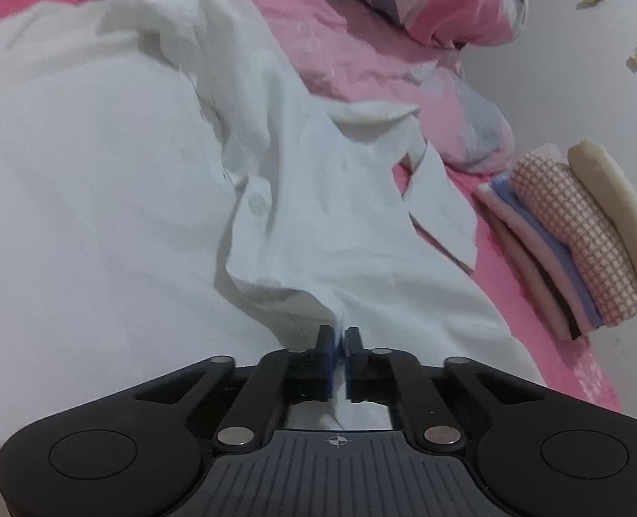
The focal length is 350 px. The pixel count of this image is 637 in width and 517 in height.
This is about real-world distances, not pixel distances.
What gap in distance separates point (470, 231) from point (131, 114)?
36.3 centimetres

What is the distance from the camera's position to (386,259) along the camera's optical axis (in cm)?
21.8

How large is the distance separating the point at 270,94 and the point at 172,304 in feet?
0.531

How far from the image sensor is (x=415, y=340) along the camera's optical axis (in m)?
0.190

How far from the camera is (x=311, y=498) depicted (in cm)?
4.9

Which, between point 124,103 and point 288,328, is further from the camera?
point 124,103

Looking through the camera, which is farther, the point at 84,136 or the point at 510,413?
the point at 84,136

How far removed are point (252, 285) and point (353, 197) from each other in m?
0.137

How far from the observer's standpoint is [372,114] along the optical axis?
0.339 metres

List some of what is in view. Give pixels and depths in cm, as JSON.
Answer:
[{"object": "white shirt", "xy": [105, 171], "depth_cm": 15.3}]

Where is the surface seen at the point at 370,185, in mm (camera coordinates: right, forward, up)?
(45, 297, 64)

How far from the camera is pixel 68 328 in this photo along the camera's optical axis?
10.4cm

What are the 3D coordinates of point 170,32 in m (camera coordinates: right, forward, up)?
(-0.124, 0.222, 0.182)

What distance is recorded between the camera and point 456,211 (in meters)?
0.388

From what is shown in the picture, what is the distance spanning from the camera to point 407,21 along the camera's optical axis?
1.527 ft

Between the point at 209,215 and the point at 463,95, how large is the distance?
0.566 meters

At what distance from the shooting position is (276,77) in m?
0.235

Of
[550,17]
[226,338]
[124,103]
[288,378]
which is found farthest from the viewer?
[550,17]
